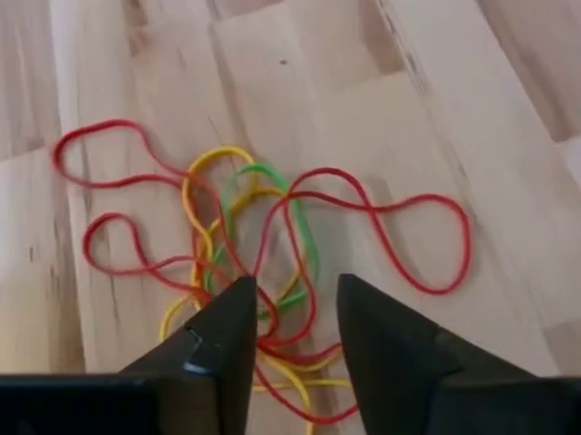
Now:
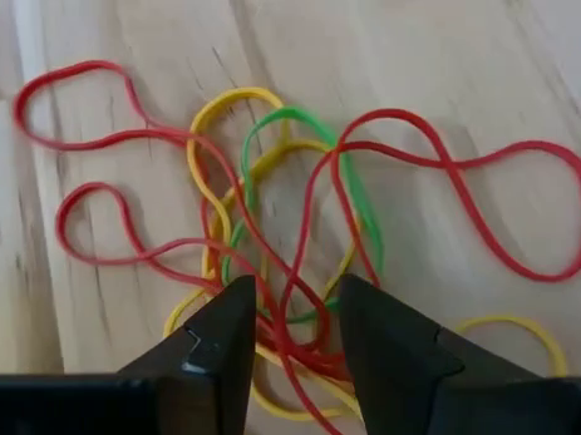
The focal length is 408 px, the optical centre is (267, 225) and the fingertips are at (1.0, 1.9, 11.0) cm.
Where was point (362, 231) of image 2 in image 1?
[305, 255]
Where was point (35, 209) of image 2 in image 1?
[66, 232]
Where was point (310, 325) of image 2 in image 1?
[267, 322]
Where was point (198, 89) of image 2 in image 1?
[194, 144]
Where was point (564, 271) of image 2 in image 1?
[447, 287]
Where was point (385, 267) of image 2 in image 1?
[320, 282]
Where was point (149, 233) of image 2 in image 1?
[153, 252]
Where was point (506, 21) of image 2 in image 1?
[419, 106]
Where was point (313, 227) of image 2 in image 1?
[270, 251]
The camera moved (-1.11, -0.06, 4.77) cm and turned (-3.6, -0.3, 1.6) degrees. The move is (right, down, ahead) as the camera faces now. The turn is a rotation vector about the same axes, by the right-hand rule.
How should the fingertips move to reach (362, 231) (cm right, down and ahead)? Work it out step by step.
In image 1: (305, 255)
Lens distortion: small
With the camera's turn undone = (305, 255) rotated by (3.6, 0.3, -1.6) degrees = (308, 228)
Shift in x = 308 - 362 = -54 px
Pixels from centre = 308 - 267 = 41 px
Depth = (focal length · move right - pixels from centre · move ahead) / shift = (408 · (-1.11) - 41 · 4.77) / (-54) = (-452.88 - 195.57) / (-54) = -648.45 / (-54) = 12.0 cm
Right of the camera = (x - centre x) · depth / focal length = (362 - 267) · 12.0 / 408 = 2.8 cm
Down from the camera = (y - centre y) · depth / focal length = (231 - 225) · 12.0 / 408 = 0.2 cm
From the fingertips = (right, down, depth) - fingertips = (2.8, 0.2, 12.0) - (1.0, 1.9, 11.0) = (1.8, -1.7, 1.0) cm
Between the fingers? no
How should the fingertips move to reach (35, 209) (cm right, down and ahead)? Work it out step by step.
In image 1: (66, 232)
Lens distortion: small
With the camera's turn undone = (66, 232) rotated by (3.6, 0.3, -1.6) degrees = (68, 212)
Shift in x = 68 - 35 = 33 px
Pixels from centre = 68 - 267 = -199 px
Depth = (focal length · move right - pixels from centre · move ahead) / shift = (408 · (-1.11) - (-199) · 4.77) / 33 = (-452.88 - (-949.23)) / 33 = 496.35 / 33 = 15.0 cm
Right of the camera = (x - centre x) · depth / focal length = (35 - 267) · 15.0 / 408 = -8.5 cm
Down from the camera = (y - centre y) · depth / focal length = (209 - 225) · 15.0 / 408 = -0.6 cm
From the fingertips = (right, down, depth) - fingertips = (-8.5, -0.6, 15.0) - (1.0, 1.9, 11.0) = (-9.5, -2.5, 4.0) cm
Between the fingers? no
